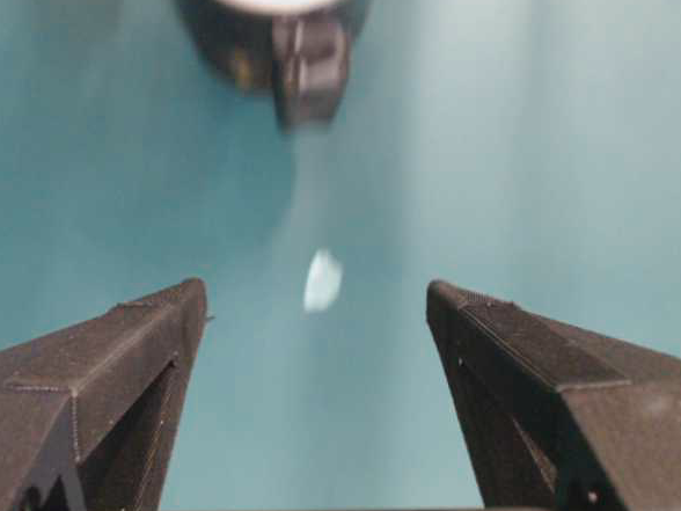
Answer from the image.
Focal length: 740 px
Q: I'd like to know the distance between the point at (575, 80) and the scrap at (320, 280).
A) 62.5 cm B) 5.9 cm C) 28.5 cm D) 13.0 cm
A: D
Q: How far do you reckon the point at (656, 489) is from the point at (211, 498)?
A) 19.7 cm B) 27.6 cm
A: A
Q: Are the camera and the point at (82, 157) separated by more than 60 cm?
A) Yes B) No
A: B
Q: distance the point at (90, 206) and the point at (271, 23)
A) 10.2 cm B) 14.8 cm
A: A
